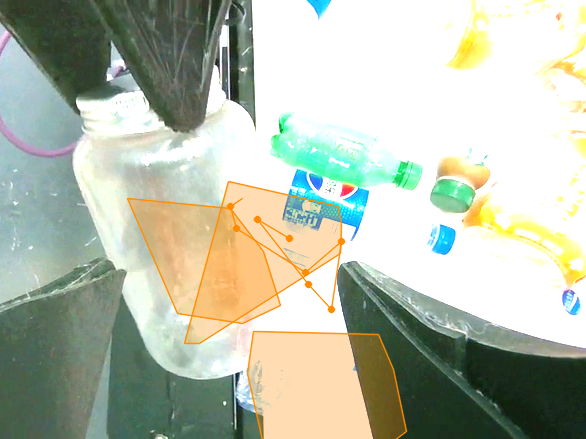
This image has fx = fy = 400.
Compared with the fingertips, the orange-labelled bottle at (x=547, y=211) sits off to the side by 11.3 inches to the right.
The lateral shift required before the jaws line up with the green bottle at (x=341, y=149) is 4.4 inches to the right.
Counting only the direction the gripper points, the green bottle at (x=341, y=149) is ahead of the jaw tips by 9.3 inches.
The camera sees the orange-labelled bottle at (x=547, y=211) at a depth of 14.1 inches.
